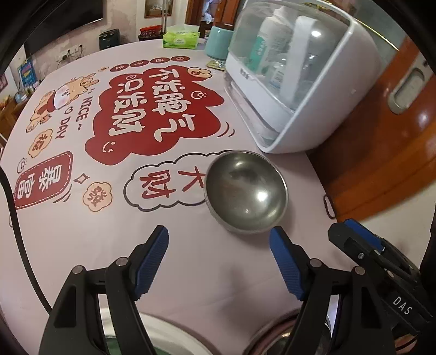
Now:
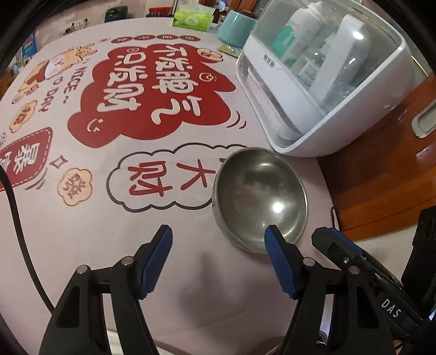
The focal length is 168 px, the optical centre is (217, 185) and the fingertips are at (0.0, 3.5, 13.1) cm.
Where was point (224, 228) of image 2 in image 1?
[218, 218]
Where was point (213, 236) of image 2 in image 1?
[210, 225]
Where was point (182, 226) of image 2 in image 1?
[184, 220]
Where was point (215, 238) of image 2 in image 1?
[212, 227]
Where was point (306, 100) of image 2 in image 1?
[276, 103]
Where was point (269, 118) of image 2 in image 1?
[253, 123]
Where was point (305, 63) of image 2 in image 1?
[275, 69]
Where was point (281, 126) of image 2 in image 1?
[263, 129]
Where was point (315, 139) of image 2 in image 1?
[291, 136]
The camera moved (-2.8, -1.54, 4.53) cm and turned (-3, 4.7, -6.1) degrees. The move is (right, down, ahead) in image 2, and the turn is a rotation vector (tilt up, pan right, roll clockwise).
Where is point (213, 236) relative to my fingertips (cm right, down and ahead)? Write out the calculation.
Match in image 1: (210, 225)
Lens distortion: small
Without the rotation = (210, 225) rotated by (3, -4.7, 6.1) degrees = (193, 214)
Disparity in y = 214 - 236 = -22 px
Pixels from centre = 214 - 185 = 29 px
Depth = (focal length * move down - pixels from centre * move ahead) / disparity = (168 * (-1.54) - 29 * 4.53) / (-22) = (-258.72 - 131.37) / (-22) = -390.09 / (-22) = 17.7 cm
Right of the camera = (x - centre x) * depth / focal length = (213 - 217) * 17.7 / 168 = -0.4 cm
Down from the camera = (y - centre y) * depth / focal length = (236 - 185) * 17.7 / 168 = 5.4 cm
From the fingertips = (right, down, depth) - fingertips = (-0.4, 5.4, 17.7) - (0.0, 3.5, 13.1) = (-0.4, 1.9, 4.6) cm
Between the fingers? no
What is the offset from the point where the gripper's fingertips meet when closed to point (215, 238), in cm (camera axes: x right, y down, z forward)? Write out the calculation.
Match in image 1: (212, 227)
Lens distortion: small
Without the rotation = (212, 227) rotated by (3, -4.7, 6.1) degrees = (194, 217)
Disparity in x = 194 - 215 = -21 px
Pixels from centre = 194 - 217 = -23 px
Depth = (focal length * move right - pixels from centre * move ahead) / disparity = (168 * (-2.8) - (-23) * 4.53) / (-21) = (-470.4 - (-104.19)) / (-21) = -366.21 / (-21) = 17.4 cm
Right of the camera: about -0.2 cm
Down from the camera: about 5.7 cm
From the fingertips = (right, down, depth) - fingertips = (-0.2, 5.7, 17.4) - (0.0, 3.5, 13.1) = (-0.2, 2.2, 4.3) cm
Between the fingers? no
